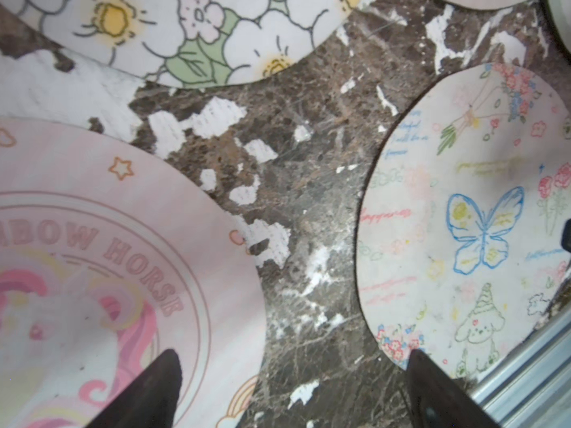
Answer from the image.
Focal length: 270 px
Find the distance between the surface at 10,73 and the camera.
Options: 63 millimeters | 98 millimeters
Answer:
98 millimeters
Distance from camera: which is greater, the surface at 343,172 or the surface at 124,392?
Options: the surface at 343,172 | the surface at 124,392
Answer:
the surface at 343,172
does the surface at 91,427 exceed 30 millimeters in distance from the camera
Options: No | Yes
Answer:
Yes
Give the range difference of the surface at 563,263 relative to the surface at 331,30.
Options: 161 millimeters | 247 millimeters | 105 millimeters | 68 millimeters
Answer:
68 millimeters
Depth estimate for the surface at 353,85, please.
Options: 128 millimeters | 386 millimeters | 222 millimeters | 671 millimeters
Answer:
128 millimeters
